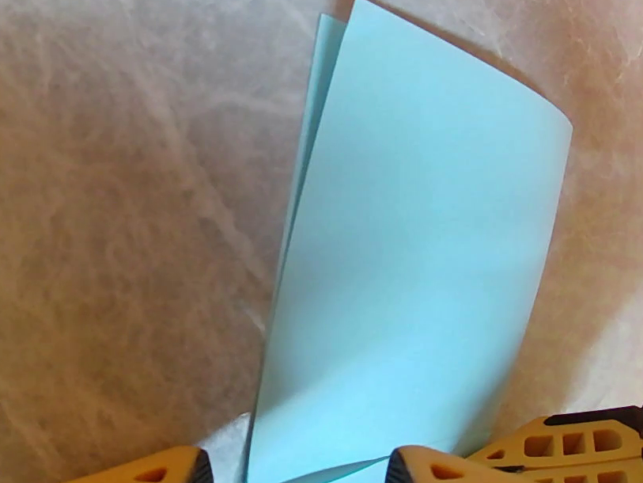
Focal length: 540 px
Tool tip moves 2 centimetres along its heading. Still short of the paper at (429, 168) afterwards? yes
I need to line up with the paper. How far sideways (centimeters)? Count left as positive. -4.2
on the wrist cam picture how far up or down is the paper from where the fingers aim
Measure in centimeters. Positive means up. 3.3
